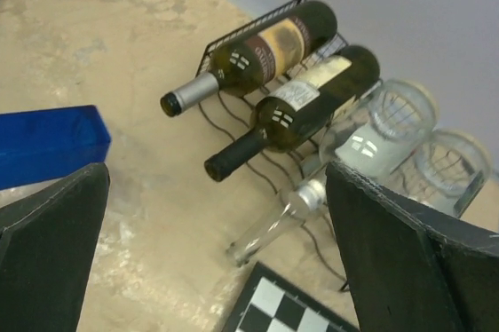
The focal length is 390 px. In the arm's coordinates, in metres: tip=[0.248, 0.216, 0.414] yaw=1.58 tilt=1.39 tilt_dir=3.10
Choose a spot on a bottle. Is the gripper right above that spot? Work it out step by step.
Bottle: at (257, 56)
Going straight down, the gripper lands at: (143, 315)
Error right in the image ≈ 0.100 m
Error up in the image ≈ 0.270 m
Image right, in the arm's axes = (cos(yaw), sin(yaw)) = (cos(1.58), sin(1.58)) = (-0.009, 1.000)
Image up, in the arm's axes = (-sin(yaw), cos(yaw)) = (-1.000, -0.009)
Move = error right × image right + error up × image up = 0.100 × (-0.009, 1.000) + 0.270 × (-1.000, -0.009) = (-0.271, 0.098) m
Goal = tip + move = (0.248, 0.216) + (-0.271, 0.098) = (-0.023, 0.314) m
Distance to move = √((-0.271)² + 0.098²) = 0.288 m
Lined up (within 0.02 m)? 0.288 ≥ 0.02, so no
